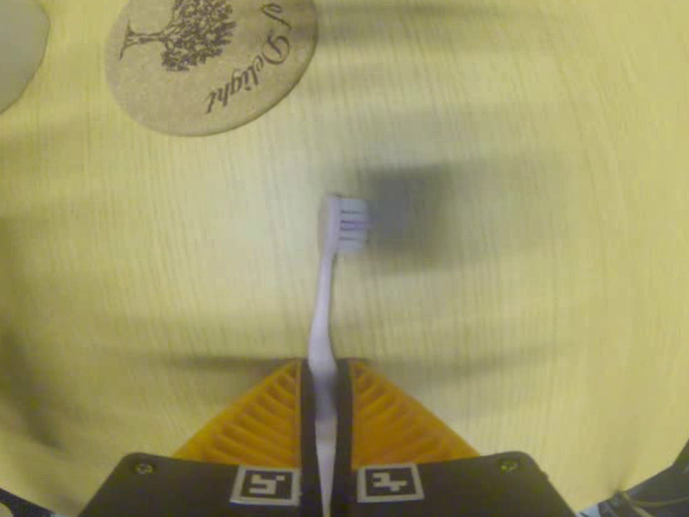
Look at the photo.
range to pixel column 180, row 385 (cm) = 13
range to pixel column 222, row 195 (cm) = 12
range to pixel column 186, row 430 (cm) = 14
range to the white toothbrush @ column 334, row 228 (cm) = 12
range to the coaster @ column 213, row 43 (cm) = 11
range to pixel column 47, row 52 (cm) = 11
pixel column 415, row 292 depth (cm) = 13
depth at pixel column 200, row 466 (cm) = 7
